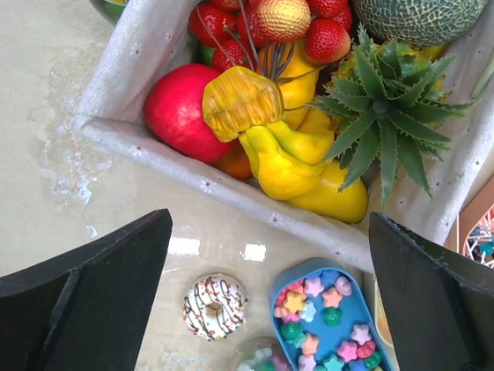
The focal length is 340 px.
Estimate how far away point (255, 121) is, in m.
0.233
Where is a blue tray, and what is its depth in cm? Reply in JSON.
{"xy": [353, 305], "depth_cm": 40.4}
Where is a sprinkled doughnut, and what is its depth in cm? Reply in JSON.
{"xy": [216, 300], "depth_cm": 36.5}
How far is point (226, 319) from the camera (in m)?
0.365
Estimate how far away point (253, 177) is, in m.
0.323
